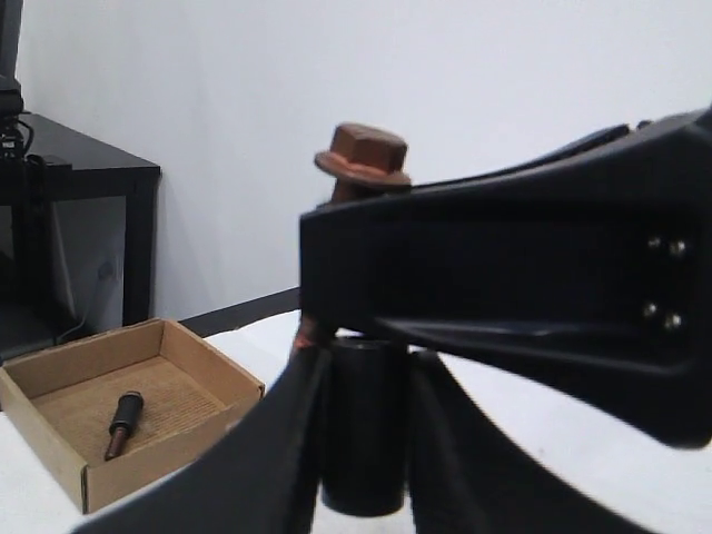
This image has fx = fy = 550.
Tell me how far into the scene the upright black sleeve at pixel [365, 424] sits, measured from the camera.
0.105 meters
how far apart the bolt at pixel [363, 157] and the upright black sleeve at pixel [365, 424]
0.051 meters
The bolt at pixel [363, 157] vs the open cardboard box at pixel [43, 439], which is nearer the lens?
The bolt
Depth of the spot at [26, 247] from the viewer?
2.015 meters
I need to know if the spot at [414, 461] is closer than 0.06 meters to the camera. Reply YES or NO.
NO
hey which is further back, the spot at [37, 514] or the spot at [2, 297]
The spot at [2, 297]
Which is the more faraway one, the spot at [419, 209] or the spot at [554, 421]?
The spot at [554, 421]
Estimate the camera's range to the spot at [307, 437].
0.090 meters
